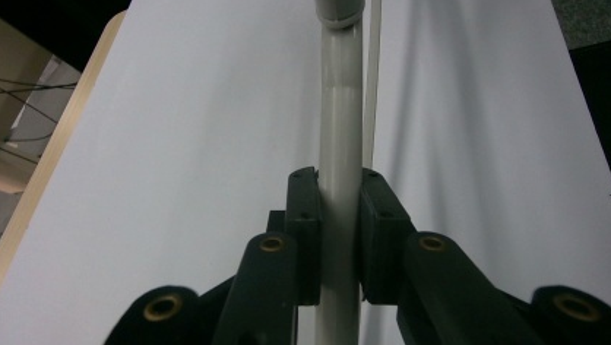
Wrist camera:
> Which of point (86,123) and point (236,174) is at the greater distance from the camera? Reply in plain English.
Of point (86,123) and point (236,174), the camera is farther from point (86,123).
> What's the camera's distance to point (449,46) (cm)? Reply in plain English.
The distance between the camera and point (449,46) comes out to 22.2 cm.
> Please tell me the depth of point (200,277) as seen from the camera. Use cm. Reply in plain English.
The picture puts point (200,277) at a depth of 22.5 cm.
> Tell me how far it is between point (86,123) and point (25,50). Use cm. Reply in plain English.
The Euclidean distance from point (86,123) to point (25,50) measures 147.1 cm.
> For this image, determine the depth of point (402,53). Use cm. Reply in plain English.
In this image, the depth of point (402,53) is roughly 23.5 cm.
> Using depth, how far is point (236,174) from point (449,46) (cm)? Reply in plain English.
The actual distance between point (236,174) and point (449,46) is close to 18.4 cm.
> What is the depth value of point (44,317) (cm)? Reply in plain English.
From where the picture was taken, point (44,317) is about 27.3 cm away.
